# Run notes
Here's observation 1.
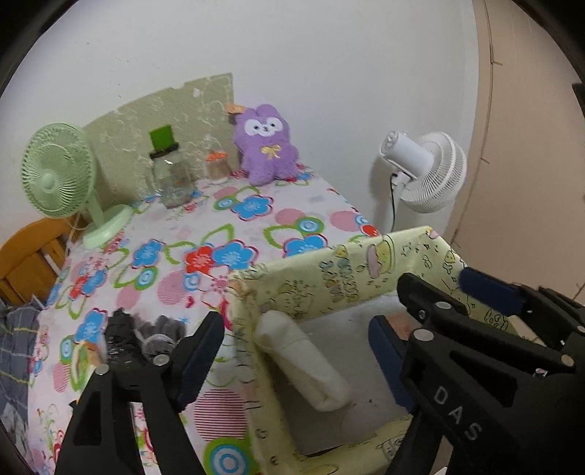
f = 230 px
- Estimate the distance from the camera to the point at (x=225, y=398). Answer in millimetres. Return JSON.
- {"result_mm": 179}
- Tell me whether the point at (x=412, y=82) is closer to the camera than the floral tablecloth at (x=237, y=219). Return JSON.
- {"result": false}
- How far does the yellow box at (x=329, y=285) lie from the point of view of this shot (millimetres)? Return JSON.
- {"result_mm": 193}
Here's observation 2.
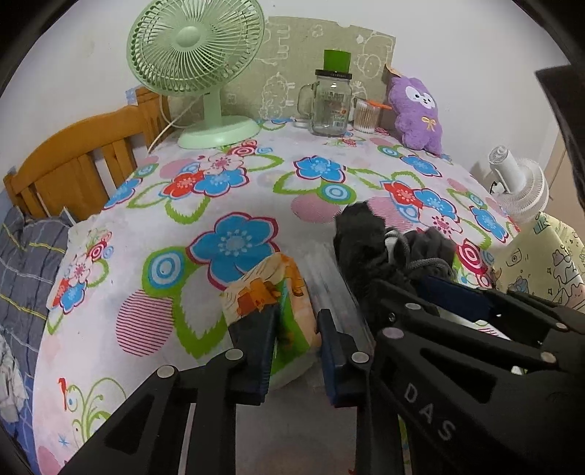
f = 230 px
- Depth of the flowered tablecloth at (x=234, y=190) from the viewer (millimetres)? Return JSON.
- {"result_mm": 255}
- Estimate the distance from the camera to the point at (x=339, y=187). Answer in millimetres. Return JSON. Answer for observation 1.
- {"result_mm": 753}
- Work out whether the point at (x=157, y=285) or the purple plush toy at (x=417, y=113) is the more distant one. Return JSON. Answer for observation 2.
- {"result": "purple plush toy at (x=417, y=113)"}
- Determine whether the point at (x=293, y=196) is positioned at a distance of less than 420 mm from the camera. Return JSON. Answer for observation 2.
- {"result": true}
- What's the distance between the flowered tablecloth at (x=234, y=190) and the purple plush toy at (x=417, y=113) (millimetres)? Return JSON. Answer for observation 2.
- {"result_mm": 443}
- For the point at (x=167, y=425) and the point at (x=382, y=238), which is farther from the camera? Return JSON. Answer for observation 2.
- {"result": "point at (x=382, y=238)"}
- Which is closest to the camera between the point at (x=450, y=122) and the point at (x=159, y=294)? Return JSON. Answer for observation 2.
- {"result": "point at (x=159, y=294)"}
